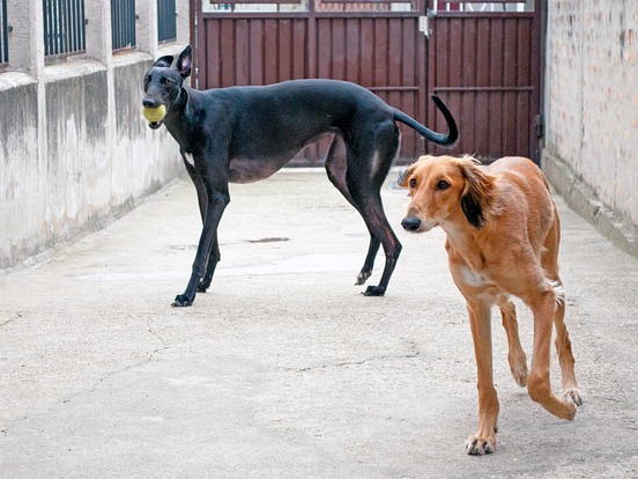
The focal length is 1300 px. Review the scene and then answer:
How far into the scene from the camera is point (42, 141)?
10088 millimetres

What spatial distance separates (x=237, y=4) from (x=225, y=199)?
778 centimetres

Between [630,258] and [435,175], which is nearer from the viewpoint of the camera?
[435,175]

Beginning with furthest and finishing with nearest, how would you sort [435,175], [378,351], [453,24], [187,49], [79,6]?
1. [453,24]
2. [79,6]
3. [187,49]
4. [378,351]
5. [435,175]

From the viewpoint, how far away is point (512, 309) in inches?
228

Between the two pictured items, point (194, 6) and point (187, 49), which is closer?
point (187, 49)

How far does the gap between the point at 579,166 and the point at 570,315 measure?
5144 millimetres

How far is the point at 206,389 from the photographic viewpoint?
610 cm

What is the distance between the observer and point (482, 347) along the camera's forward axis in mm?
5244

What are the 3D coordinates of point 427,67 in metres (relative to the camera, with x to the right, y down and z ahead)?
(1.31, -2.08, 15.78)

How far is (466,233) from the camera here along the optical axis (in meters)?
5.10

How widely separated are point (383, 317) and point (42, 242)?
11.3 feet

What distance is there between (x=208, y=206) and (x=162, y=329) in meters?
1.32

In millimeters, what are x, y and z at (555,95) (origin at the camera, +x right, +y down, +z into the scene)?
(2655, -1616, 14640)

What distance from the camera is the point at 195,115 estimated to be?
335 inches

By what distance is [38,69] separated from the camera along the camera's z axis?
1006cm

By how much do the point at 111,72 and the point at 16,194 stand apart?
3.04 m

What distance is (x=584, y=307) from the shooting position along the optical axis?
7.91 metres

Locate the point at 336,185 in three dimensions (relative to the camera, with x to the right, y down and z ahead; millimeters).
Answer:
(126, -377, 9141)

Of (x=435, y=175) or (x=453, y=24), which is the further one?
(x=453, y=24)

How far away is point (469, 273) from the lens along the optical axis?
518 centimetres

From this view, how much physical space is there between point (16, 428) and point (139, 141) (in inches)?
320

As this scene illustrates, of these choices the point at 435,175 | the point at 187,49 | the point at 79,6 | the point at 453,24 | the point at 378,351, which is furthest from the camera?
the point at 453,24
